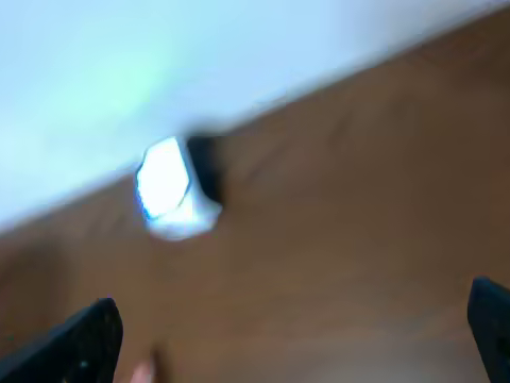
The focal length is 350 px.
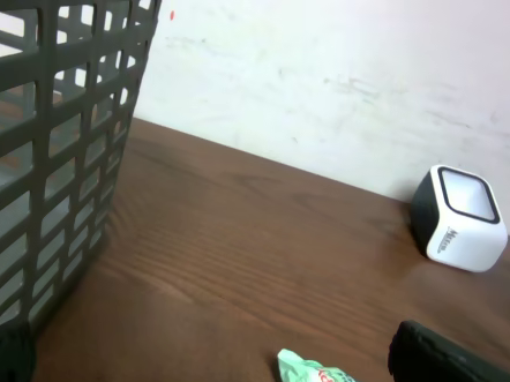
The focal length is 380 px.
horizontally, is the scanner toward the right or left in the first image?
Left
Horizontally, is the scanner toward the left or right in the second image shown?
Right
